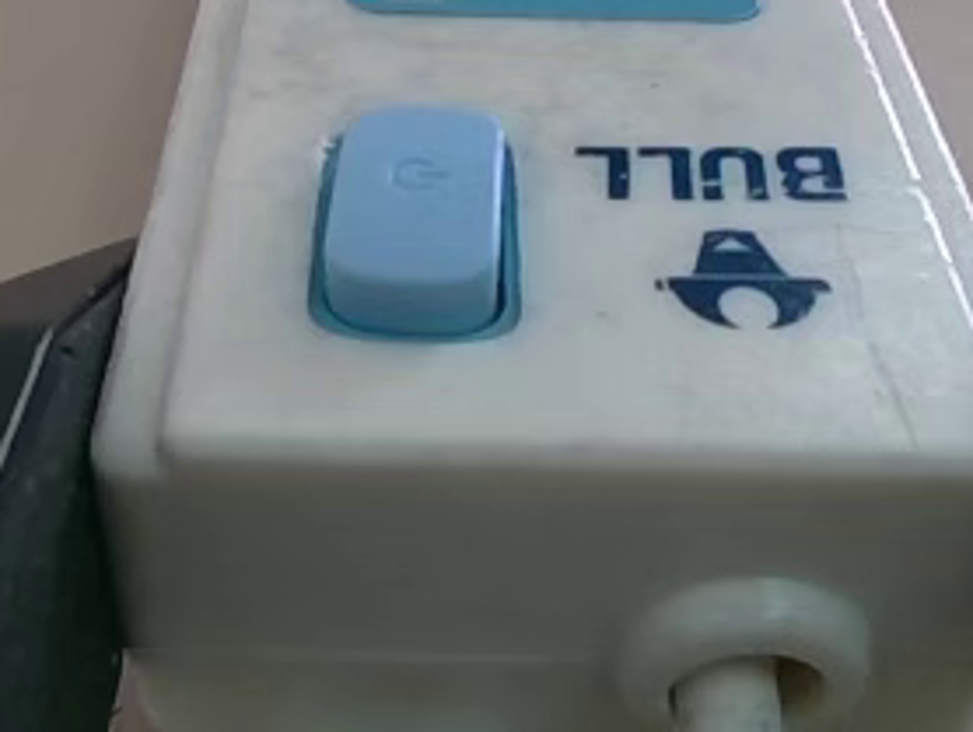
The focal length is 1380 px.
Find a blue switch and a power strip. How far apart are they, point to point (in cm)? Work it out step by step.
Blue switch: pixel (411, 250), depth ≈ 8.2 cm
Power strip: pixel (575, 362), depth ≈ 8.0 cm
Gap across the image ≈ 1.1 cm
Depth gap = 8.2 − 8.0 = 0.2 cm
Straight-line distance = √(gap across the image² + depth gap²) = √(1.1² + 0.2²) = 1.1 cm
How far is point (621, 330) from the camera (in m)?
0.08
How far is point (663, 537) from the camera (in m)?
0.08
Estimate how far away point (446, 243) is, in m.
0.08
